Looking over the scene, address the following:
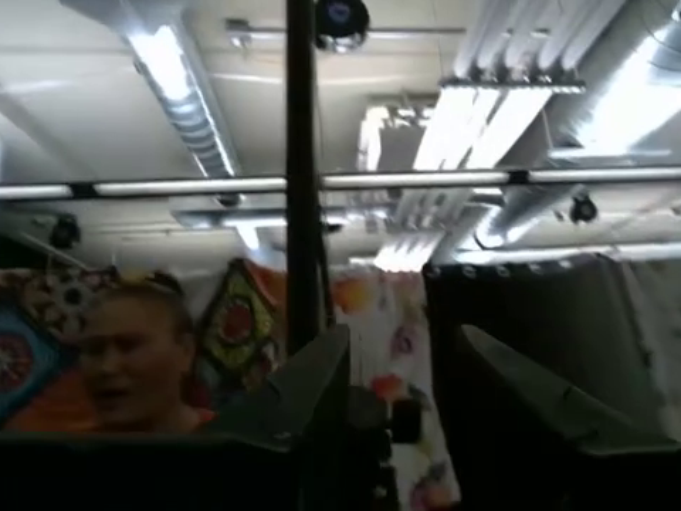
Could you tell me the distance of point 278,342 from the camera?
5.668 feet

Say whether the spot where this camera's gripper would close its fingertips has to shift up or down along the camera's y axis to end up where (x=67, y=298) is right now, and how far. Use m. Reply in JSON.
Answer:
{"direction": "down", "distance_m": 0.122}

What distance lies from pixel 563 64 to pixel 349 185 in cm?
124.3

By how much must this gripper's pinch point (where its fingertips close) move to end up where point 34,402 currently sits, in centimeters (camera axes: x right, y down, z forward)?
(-96.1, 43.6, 134.7)

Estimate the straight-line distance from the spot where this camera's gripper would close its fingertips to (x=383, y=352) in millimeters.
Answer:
1902

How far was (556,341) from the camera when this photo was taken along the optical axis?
6.889ft

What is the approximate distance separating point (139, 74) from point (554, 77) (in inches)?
83.97

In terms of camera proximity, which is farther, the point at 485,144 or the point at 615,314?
the point at 485,144

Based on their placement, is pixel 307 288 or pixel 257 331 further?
pixel 257 331

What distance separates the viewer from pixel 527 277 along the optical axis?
7.253ft

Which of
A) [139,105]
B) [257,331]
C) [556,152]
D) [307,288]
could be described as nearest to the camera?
[307,288]

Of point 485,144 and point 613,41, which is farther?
point 485,144

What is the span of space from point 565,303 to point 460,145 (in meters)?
1.328

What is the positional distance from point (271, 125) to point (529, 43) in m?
1.576

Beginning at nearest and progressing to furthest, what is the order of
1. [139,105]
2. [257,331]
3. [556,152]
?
[257,331] < [139,105] < [556,152]

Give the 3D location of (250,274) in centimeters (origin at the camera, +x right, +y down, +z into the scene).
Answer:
(-34.8, 7.5, 181.4)

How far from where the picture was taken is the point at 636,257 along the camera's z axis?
2223 mm

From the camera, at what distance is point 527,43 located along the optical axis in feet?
7.047

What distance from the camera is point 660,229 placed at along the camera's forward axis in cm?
401.2

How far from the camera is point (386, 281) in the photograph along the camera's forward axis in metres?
2.098

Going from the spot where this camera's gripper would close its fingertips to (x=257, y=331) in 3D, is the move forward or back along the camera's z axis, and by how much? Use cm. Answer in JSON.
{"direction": "forward", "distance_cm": 163.6}

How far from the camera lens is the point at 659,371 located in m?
2.034

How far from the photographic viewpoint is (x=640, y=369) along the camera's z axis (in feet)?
6.694

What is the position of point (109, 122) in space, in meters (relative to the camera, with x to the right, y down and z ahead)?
(-1.352, -0.780, 2.764)

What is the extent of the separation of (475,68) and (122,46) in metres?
1.739

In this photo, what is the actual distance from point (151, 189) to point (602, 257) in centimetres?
228.1

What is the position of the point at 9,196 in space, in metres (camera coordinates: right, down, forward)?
(-1.588, -0.282, 2.273)
